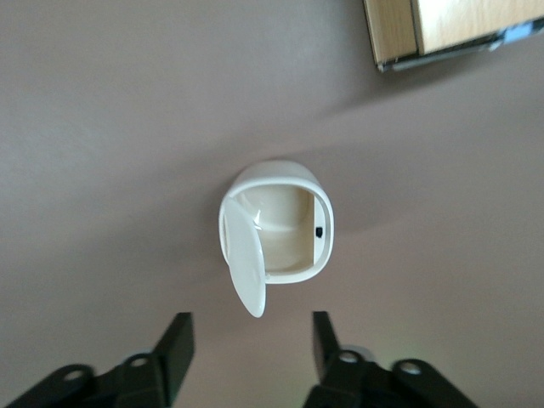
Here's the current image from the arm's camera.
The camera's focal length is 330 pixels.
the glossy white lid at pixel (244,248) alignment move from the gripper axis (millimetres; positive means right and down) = [-28, 27]
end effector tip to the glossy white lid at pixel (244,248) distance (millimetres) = 230
